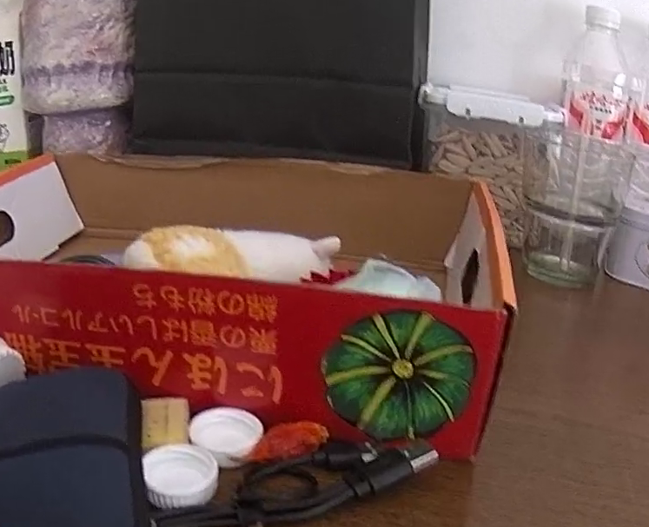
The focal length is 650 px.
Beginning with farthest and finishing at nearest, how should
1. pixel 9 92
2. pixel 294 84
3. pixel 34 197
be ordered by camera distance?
1. pixel 9 92
2. pixel 294 84
3. pixel 34 197

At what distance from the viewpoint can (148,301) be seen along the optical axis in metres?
0.256

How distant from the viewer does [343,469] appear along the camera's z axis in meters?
0.248

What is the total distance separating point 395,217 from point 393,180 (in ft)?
0.090

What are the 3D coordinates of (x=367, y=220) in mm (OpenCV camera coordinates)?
(31, -32, 469)

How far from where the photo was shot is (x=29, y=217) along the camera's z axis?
44.6 centimetres

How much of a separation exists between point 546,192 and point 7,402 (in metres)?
0.410

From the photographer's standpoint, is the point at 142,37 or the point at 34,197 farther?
the point at 142,37

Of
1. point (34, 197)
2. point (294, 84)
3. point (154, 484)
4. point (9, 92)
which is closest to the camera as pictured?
point (154, 484)

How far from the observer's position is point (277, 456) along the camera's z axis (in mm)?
247

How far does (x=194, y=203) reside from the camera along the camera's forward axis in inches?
19.20

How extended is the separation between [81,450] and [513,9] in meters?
0.567

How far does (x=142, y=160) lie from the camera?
0.482 metres

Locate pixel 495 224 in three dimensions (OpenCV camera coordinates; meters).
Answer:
(0.091, -0.024, 0.340)

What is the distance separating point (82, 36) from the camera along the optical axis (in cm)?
56.5

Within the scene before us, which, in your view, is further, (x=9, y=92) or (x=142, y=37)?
(x=9, y=92)

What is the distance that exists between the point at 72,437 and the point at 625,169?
43.2cm

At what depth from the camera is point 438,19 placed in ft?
1.987

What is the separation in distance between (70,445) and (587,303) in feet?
1.229

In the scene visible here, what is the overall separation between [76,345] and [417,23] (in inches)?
14.85

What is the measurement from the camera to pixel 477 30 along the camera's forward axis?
23.63 inches

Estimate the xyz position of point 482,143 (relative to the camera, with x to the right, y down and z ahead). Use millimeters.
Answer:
(130, -103, 523)

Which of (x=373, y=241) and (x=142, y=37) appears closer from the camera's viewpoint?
(x=373, y=241)
